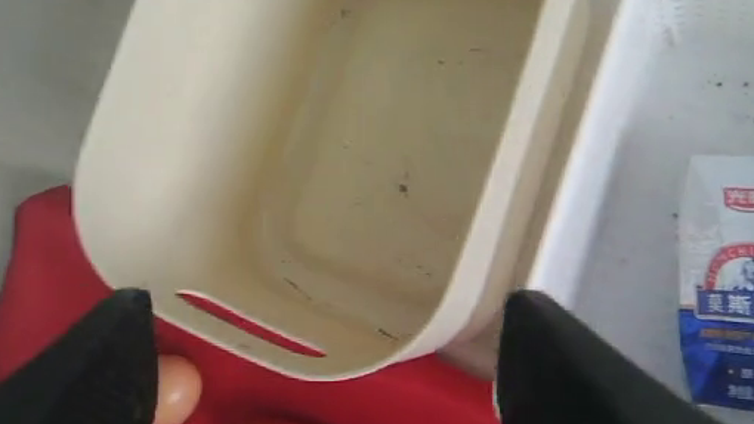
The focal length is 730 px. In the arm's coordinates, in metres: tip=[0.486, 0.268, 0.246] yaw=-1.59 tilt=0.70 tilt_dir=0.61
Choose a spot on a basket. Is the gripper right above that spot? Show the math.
Basket: at (323, 127)
Spot straight below the gripper: (561, 306)
Offset right in the image ≈ -0.131 m
Offset up in the image ≈ 0.100 m
Image right, in the arm's axes = (cos(yaw), sin(yaw)) = (cos(-1.59), sin(-1.59)) = (-0.019, -1.000)
Image up, in the arm's axes = (-sin(yaw), cos(yaw)) = (1.000, -0.019)
Move = offset right × image right + offset up × image up = -0.131 × (-0.019, -1.000) + 0.100 × (1.000, -0.019) = (0.102, 0.129) m
New position = tip + move = (0.486, 0.268) + (0.102, 0.129) = (0.588, 0.397) m
Distance to move = √(0.102² + 0.129²) = 0.164 m
Lined up (within 0.02 m)? 0.164 ≥ 0.02, so no
